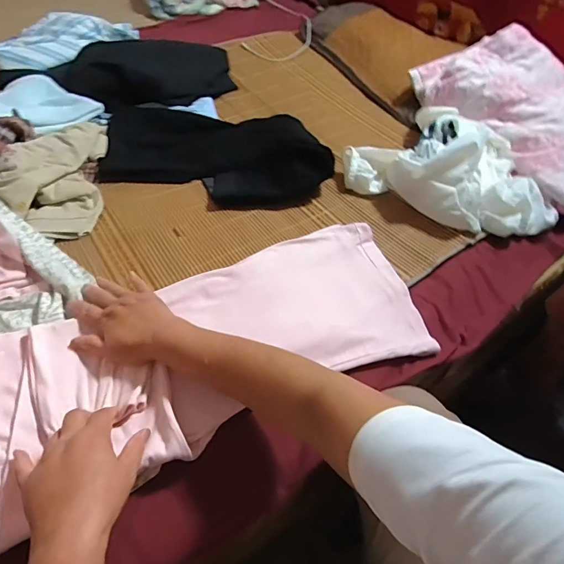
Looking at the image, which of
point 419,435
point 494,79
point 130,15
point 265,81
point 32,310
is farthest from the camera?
point 130,15

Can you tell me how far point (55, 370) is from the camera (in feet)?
1.602

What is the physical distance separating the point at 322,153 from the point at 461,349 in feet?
1.408

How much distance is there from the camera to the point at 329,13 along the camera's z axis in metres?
1.244

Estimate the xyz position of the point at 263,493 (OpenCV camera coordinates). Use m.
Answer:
(-0.020, 0.239, 0.434)

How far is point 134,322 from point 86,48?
0.839 metres

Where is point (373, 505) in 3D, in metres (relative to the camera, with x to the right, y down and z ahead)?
(0.069, 0.168, 0.288)

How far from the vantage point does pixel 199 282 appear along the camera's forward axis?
0.594 m

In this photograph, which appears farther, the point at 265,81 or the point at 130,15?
the point at 130,15

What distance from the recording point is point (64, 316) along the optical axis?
0.546m

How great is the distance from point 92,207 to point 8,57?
550 mm

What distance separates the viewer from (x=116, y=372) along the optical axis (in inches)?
19.29

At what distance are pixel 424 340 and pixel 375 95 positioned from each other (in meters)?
0.752

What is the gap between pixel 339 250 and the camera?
0.647 m

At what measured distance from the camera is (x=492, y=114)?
2.844ft

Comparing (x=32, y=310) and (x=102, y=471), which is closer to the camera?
(x=102, y=471)

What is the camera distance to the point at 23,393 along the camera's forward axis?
0.459m

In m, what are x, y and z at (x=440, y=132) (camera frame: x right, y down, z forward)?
(0.308, -0.290, 0.740)

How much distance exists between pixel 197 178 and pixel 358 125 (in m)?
0.438

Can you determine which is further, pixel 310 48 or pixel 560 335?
pixel 310 48

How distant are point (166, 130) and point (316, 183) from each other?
0.333 m

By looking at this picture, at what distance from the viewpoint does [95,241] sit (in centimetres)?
65.1

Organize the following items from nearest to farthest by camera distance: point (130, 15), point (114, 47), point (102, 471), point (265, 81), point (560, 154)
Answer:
point (102, 471), point (560, 154), point (114, 47), point (265, 81), point (130, 15)
